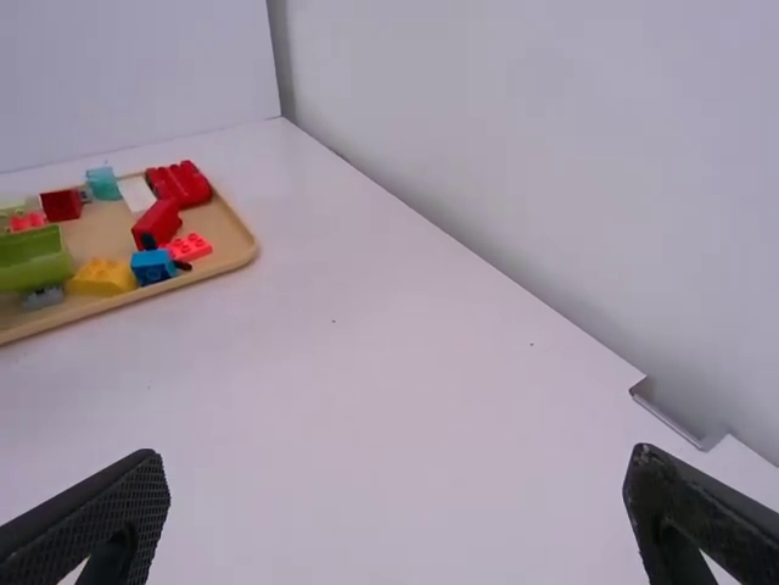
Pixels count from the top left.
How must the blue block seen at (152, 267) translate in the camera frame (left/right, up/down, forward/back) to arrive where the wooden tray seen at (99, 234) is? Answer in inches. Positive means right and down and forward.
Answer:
[-4.1, -1.7, 3.5]
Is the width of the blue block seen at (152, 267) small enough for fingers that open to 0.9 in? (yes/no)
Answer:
No.
